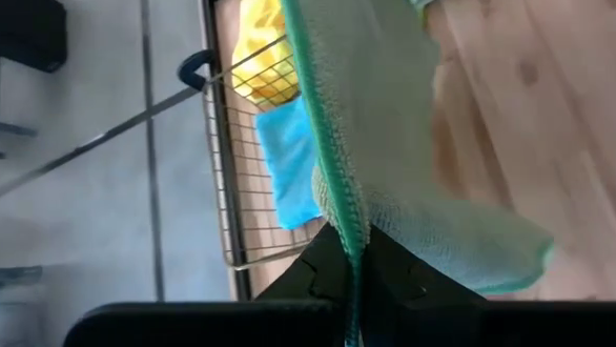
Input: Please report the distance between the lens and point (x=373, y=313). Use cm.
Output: 7.6
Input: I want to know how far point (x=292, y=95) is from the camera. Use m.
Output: 0.584
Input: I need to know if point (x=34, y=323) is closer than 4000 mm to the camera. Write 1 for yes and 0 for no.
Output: 1
